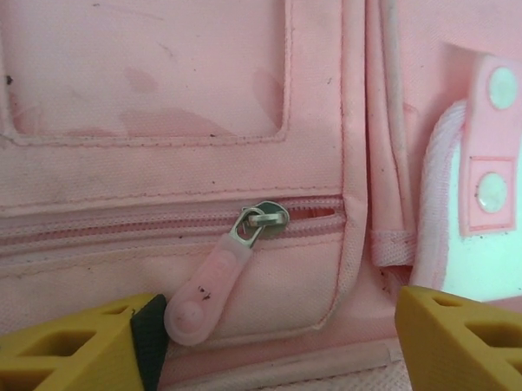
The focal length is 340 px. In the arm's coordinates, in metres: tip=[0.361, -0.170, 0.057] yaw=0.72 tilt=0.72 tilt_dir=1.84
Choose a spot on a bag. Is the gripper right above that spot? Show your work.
Bag: at (172, 104)
Spot straight below the gripper: (266, 299)
Offset right in the image ≈ -0.032 m
Offset up in the image ≈ 0.055 m
Image right, in the arm's axes = (cos(yaw), sin(yaw)) = (cos(0.72), sin(0.72)) = (0.752, 0.659)
Image up, in the arm's axes = (-sin(yaw), cos(yaw)) = (-0.659, 0.752)
Move = offset right × image right + offset up × image up = -0.032 × (0.752, 0.659) + 0.055 × (-0.659, 0.752) = (-0.060, 0.020) m
Goal = tip + move = (0.361, -0.170) + (-0.060, 0.020) = (0.301, -0.150) m
Distance to move = √((-0.060)² + 0.020²) = 0.063 m
Lined up (within 0.02 m)? 0.063 ≥ 0.02, so no
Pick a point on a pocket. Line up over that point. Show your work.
Pocket: at (97, 206)
Spot straight below the gripper: (266, 299)
Offset right in the image ≈ -0.048 m
Offset up in the image ≈ 0.025 m
Image right, in the arm's axes = (cos(yaw), sin(yaw)) = (cos(0.72), sin(0.72)) = (0.752, 0.659)
Image up, in the arm's axes = (-sin(yaw), cos(yaw)) = (-0.659, 0.752)
Move = offset right × image right + offset up × image up = -0.048 × (0.752, 0.659) + 0.025 × (-0.659, 0.752) = (-0.053, -0.013) m
Goal = tip + move = (0.361, -0.170) + (-0.053, -0.013) = (0.308, -0.183) m
Distance to move = √((-0.053)² + (-0.013)²) = 0.055 m
Already lined up (within 0.02 m)? 0.055 ≥ 0.02, so no
